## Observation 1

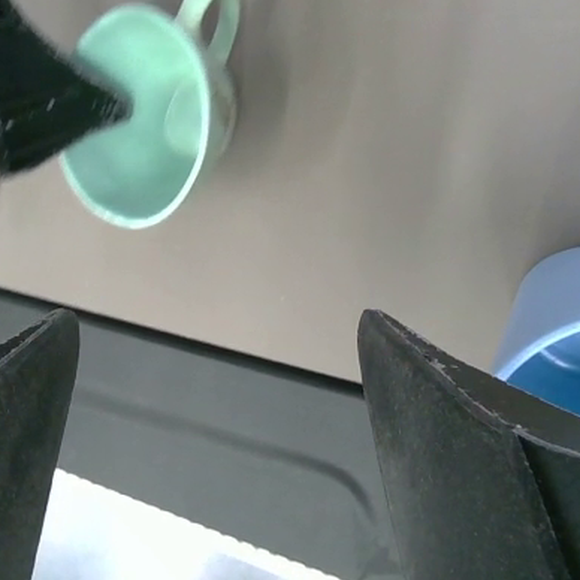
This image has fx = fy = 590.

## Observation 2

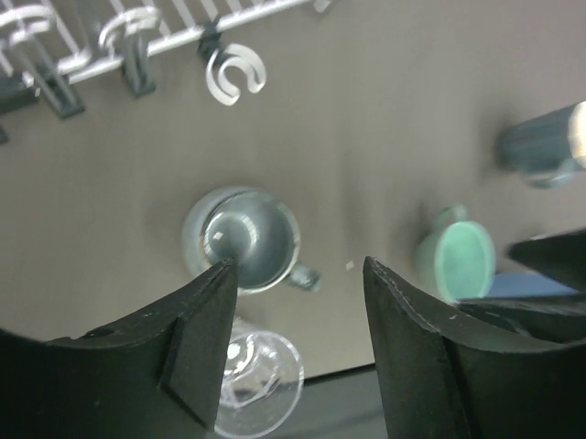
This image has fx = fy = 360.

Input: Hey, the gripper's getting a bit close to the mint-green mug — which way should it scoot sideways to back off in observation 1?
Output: right
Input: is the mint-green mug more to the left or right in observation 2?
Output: right
